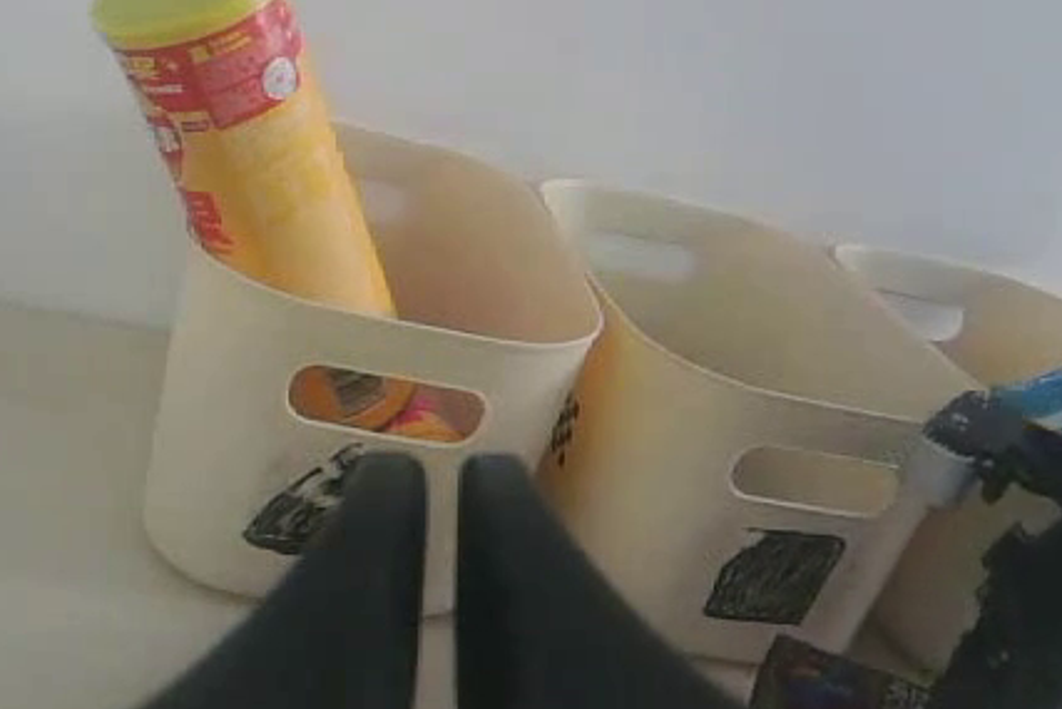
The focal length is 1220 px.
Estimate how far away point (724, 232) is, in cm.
71.1
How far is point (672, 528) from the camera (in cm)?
51.0
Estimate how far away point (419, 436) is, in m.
0.477
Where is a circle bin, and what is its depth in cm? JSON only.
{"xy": [478, 230], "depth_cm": 64.8}
